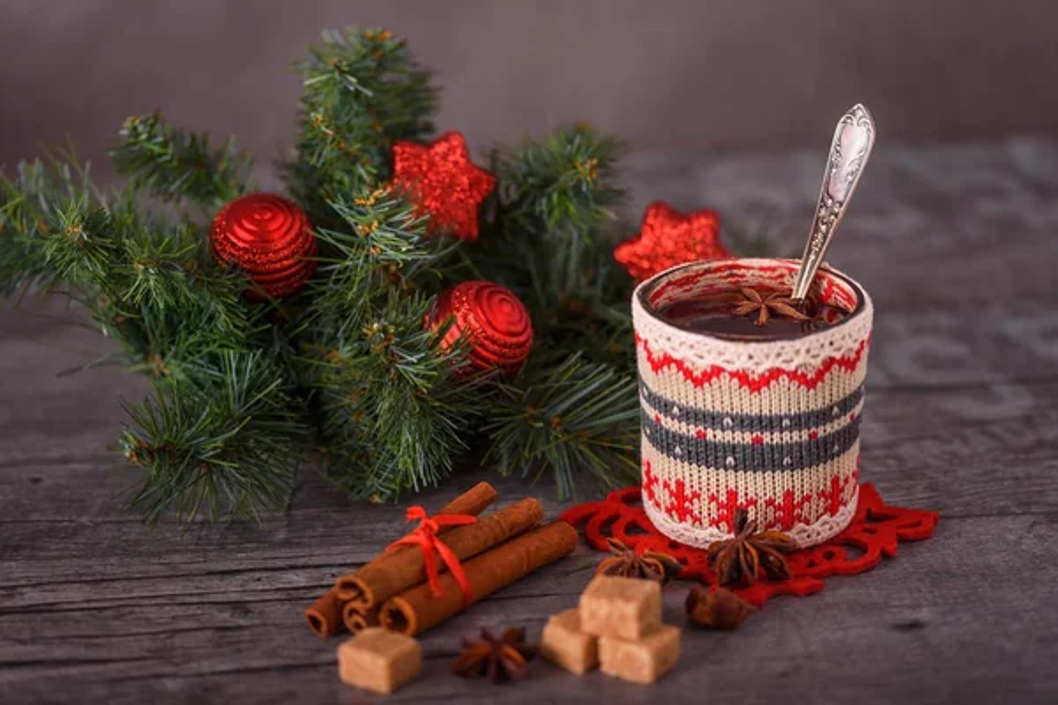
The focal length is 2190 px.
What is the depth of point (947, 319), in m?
0.970
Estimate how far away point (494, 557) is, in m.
0.720
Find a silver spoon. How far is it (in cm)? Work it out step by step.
Location: (836, 191)
Edge pixels: (797, 300), (864, 108)
Apparent span = sqrt((864 - 797)^2 + (300 - 108)^2) = 203 px
Physical span ≈ 6.9 cm
Depth = focal length * physical span / apparent span = 2190 * 6.9 / 203 = 74.4 cm
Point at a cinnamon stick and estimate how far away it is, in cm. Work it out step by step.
Location: (413, 561)
Edge pixels: (339, 598), (542, 506)
Apparent span = sqrt((542 - 339)^2 + (598 - 506)^2) = 223 px
Physical span ≈ 7.1 cm
Depth = focal length * physical span / apparent span = 2190 * 7.1 / 223 = 69.7 cm
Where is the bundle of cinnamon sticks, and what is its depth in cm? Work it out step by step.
Location: (468, 543)
Edge pixels: (309, 624), (563, 522)
Apparent span = sqrt((563 - 309)^2 + (624 - 522)^2) = 274 px
Physical span ≈ 8.8 cm
Depth = focal length * physical span / apparent span = 2190 * 8.8 / 274 = 70.3 cm
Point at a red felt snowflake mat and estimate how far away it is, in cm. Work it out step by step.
Location: (803, 563)
Edge pixels: (563, 517), (926, 538)
Apparent span = sqrt((926 - 563)^2 + (538 - 517)^2) = 364 px
Physical span ≈ 12.4 cm
Depth = focal length * physical span / apparent span = 2190 * 12.4 / 364 = 74.6 cm
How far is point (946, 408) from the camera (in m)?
0.863
